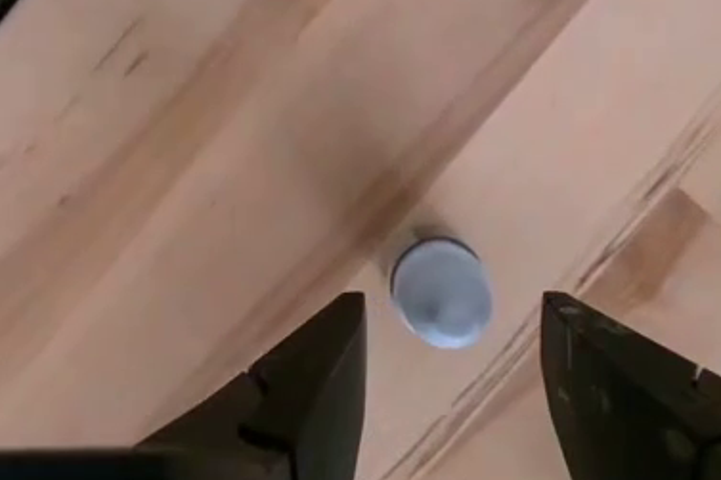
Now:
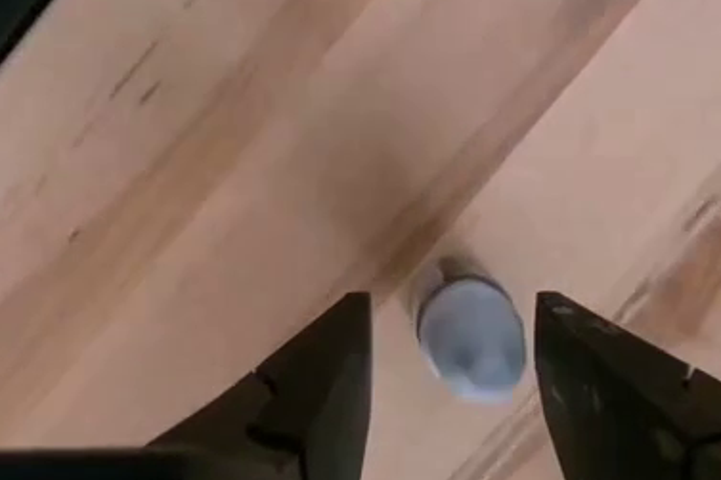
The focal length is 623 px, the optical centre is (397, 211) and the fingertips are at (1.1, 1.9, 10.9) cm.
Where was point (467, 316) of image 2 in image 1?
[436, 273]
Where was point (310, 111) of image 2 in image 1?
[290, 84]
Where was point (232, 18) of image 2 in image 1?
out of view
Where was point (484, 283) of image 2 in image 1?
[454, 244]
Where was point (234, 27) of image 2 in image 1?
[217, 1]
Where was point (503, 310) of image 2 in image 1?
[472, 268]
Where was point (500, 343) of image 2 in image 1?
[467, 297]
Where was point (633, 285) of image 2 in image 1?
[597, 252]
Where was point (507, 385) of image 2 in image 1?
[473, 333]
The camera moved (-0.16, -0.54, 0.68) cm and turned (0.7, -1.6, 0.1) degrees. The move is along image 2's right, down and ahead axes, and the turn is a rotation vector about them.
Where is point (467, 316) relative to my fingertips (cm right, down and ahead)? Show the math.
In image 1: (436, 273)
Lens distortion: small
Without the rotation = (436, 273) rotated by (-0.7, 1.6, -0.1) degrees = (454, 281)
Disparity in y = 281 − 316 = -35 px
Pixels from centre = 281 − 211 = 70 px
Depth = (focal length × move down − pixels from centre × move ahead) / disparity = (623 × (-0.54) − 70 × 0.68) / (-35) = (-336.42 − 47.6) / (-35) = -384.02 / (-35) = 11.0 cm
Right of the camera = (x − centre x) × depth / focal length = (467 − 397) × 11.0 / 623 = 1.2 cm
Down from the camera = (y − centre y) × depth / focal length = (316 − 211) × 11.0 / 623 = 1.9 cm
From the fingertips = (right, down, depth) − fingertips = (1.2, 1.9, 11.0) − (1.1, 1.9, 10.9) = (0.1, 0.0, 0.1) cm
Between the fingers? yes
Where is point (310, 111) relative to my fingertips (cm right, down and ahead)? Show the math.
In image 1: (290, 84)
Lens distortion: small
Without the rotation = (290, 84) rotated by (-0.7, 1.6, -0.1) degrees = (308, 93)
Disparity in y = 93 − 111 = -18 px
Pixels from centre = 93 − 211 = -118 px
Depth = (focal length × move down − pixels from centre × move ahead) / disparity = (623 × (-0.54) − (-118) × 0.68) / (-18) = (-336.42 − (-80.24)) / (-18) = -256.18 / (-18) = 14.2 cm
Right of the camera = (x − centre x) × depth / focal length = (310 − 397) × 14.2 / 623 = -2.0 cm
Down from the camera = (y − centre y) × depth / focal length = (111 − 211) × 14.2 / 623 = -2.3 cm
From the fingertips = (right, down, depth) − fingertips = (-2.0, -2.3, 14.2) − (1.1, 1.9, 10.9) = (-3.1, -4.2, 3.3) cm
Between the fingers? no
